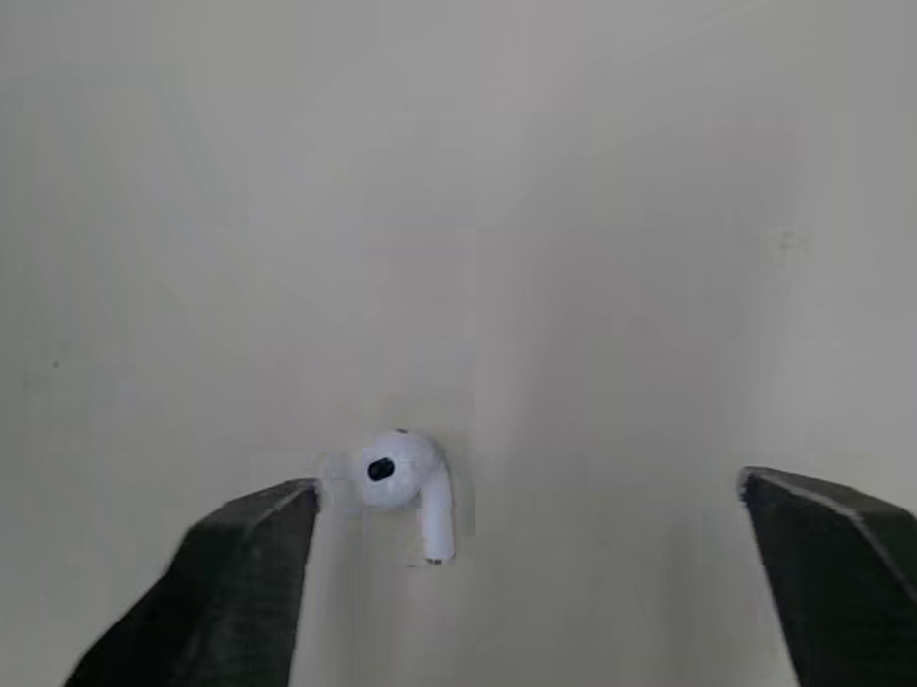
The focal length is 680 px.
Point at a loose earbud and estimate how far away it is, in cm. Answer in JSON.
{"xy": [396, 483], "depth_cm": 12.1}
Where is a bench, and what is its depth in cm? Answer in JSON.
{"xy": [617, 212], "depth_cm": 12.2}
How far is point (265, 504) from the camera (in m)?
0.087
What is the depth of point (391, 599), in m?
0.128
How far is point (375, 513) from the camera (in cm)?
12.7
